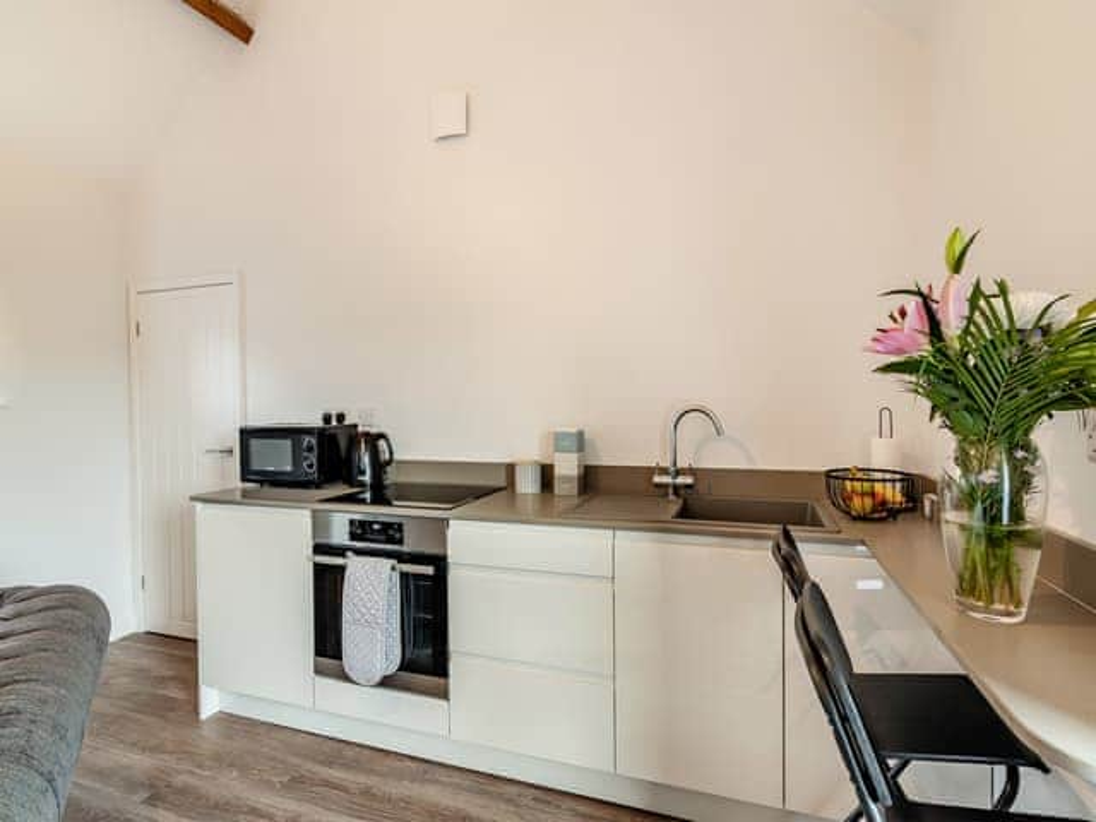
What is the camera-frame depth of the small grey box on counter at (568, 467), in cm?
235.7
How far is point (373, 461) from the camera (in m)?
2.50
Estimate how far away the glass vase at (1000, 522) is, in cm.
98.2
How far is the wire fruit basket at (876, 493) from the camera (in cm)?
183.5
